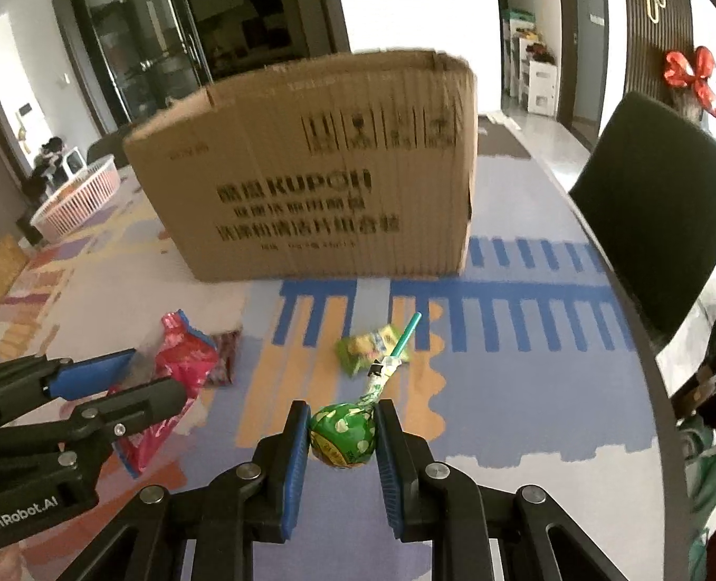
Input: Check which of the open cardboard box at 316,170 and the dark striped packet at 226,352 is farther from the camera. Reply in plain English.
Output: Looks like the dark striped packet.
Input: need distance the red packet at 184,360 to the yellow-green snack packet at 371,347
No need to be exact. Reply in plain English.
Output: Looks like 107 mm.
Input: Compare the red packet at 184,360 with the patterned tablecloth at 495,407: which one is closer to the camera? Reply in plain English.
Output: I'd say the red packet.
Input: Say which is nearer to the lens: the lollipop at 342,434 or the pink-white basket at 78,194. Reply in plain English.
Output: The lollipop is nearer.
Input: What is the distance between the lollipop at 342,434 and point 366,68, measured point to point? No need to be exact. Reply in plain English.
Output: Roughly 287 mm in a straight line.
Input: From the camera, how far is the yellow-green snack packet at 371,347? No need to be exact. Reply in plain English.
Output: Its depth is about 192 mm.
Input: Point 400,565: less than 60 mm from camera?
Output: no
